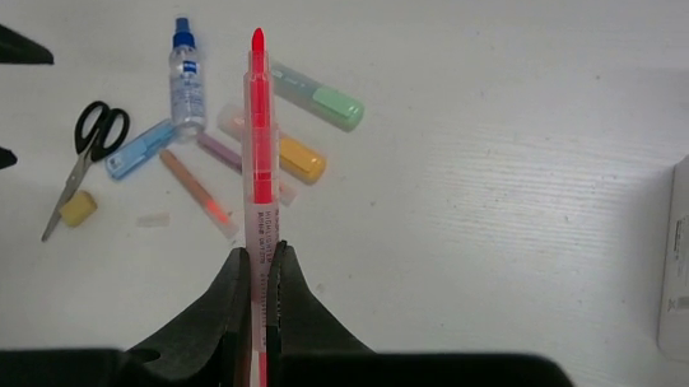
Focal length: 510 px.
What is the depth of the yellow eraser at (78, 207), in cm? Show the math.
Actual size ≈ 3.7 cm
Edges: (64, 221), (91, 196)
Size in the image = √((91 - 64)² + (221 - 196)²) = 37 px
Depth = focal length · actual size / size in the image = 510 · 3.7 / 37 = 51.0 cm
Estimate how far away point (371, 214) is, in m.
0.418
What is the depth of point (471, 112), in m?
0.418
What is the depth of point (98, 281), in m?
0.477
